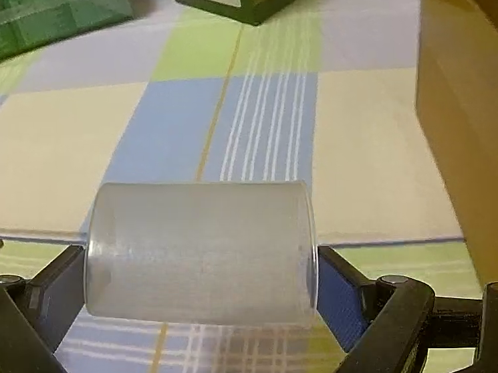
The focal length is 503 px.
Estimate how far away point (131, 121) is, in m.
0.40
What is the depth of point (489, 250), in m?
0.21
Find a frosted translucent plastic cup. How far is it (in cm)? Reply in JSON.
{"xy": [201, 252], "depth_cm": 13.4}
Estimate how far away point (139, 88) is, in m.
0.43
